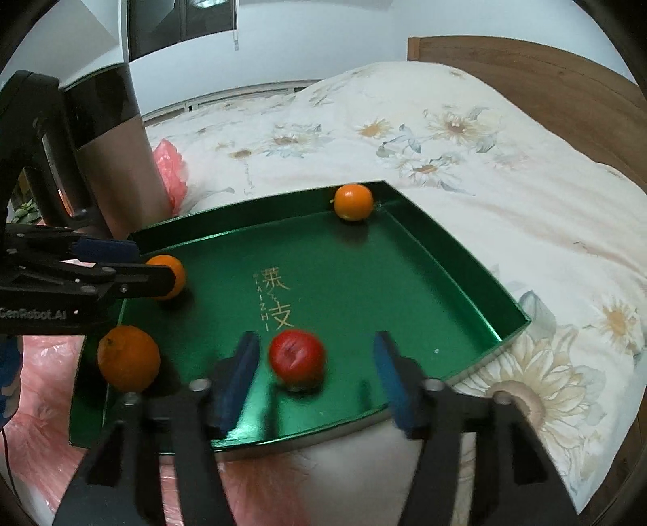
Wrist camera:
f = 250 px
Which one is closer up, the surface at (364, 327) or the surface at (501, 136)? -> surface at (364, 327)
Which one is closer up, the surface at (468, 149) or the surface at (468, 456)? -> surface at (468, 456)
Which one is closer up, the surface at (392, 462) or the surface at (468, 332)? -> surface at (392, 462)
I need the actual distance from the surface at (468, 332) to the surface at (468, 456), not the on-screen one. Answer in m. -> 0.092
